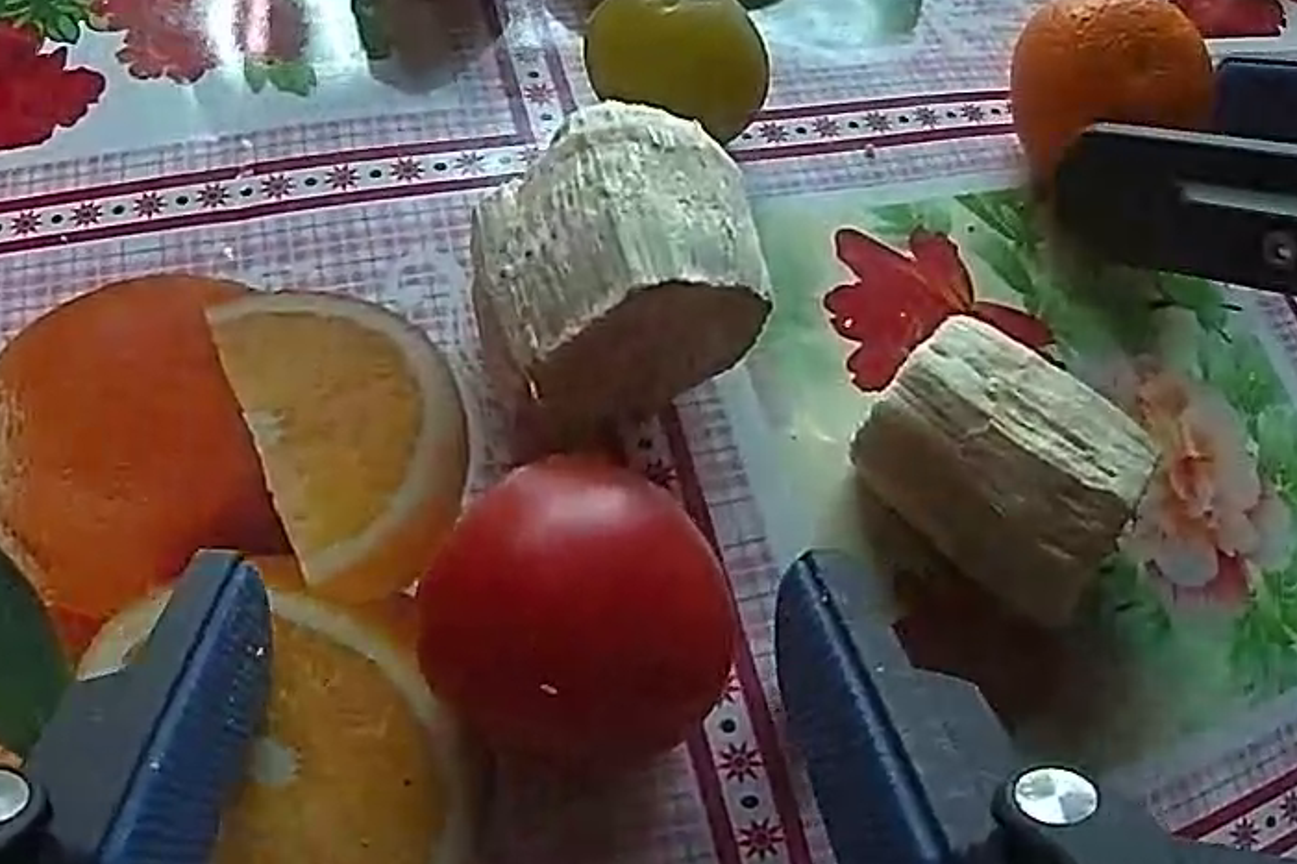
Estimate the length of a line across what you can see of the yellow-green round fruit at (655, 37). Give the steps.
Real size ≈ 2.8 cm
Edges: (590, 14), (771, 80)
Apparent size = √((771 - 590)² + (80 - 14)²) = 193 px
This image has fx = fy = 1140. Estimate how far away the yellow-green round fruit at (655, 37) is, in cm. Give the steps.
Depth = focal length · real size / apparent size = 1140 · 2.8 / 193 = 16.5 cm
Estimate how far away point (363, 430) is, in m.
0.141
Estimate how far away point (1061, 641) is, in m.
0.130
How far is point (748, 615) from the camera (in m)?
0.131
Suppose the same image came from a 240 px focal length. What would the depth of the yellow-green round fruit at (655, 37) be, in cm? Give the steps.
Depth = focal length · real size / apparent size = 240 · 2.8 / 193 = 3.5 cm
